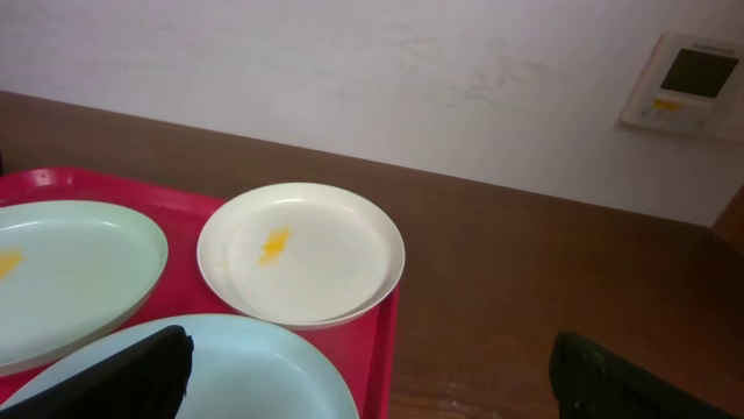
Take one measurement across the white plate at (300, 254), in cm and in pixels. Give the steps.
Actual size ≈ 18.4 cm
Edge pixels: (205, 226), (397, 282)
Size in the image = √((397 − 205)² + (282 − 226)²) = 200 px
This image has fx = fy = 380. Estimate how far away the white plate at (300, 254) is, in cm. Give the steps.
Depth = focal length × actual size ÷ size in the image = 380 × 18.4 ÷ 200 = 35.0 cm
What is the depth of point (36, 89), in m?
0.613
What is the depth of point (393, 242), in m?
0.380
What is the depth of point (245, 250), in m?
0.354
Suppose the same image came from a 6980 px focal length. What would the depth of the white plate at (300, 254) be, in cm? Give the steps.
Depth = focal length × actual size ÷ size in the image = 6980 × 18.4 ÷ 200 = 642.2 cm
